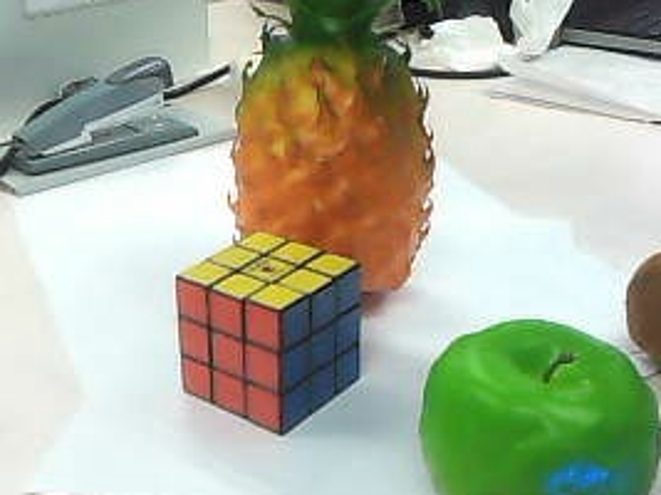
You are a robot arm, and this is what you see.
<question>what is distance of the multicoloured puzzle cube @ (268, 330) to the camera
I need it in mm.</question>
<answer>Approximately 447 mm.</answer>
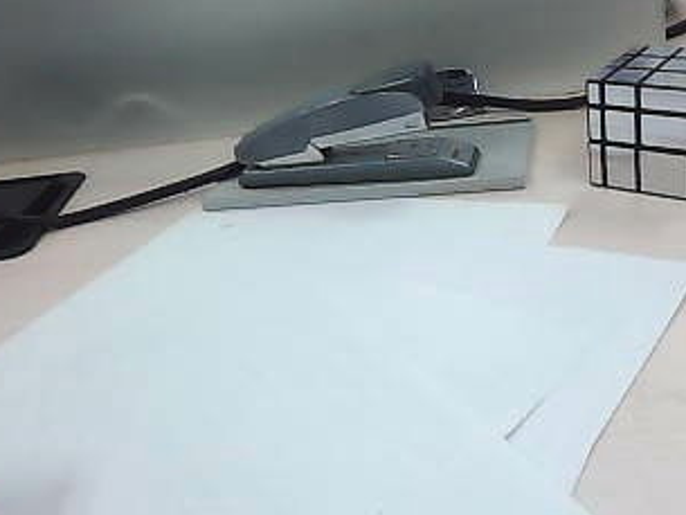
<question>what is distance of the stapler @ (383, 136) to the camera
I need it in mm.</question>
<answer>Approximately 558 mm.</answer>
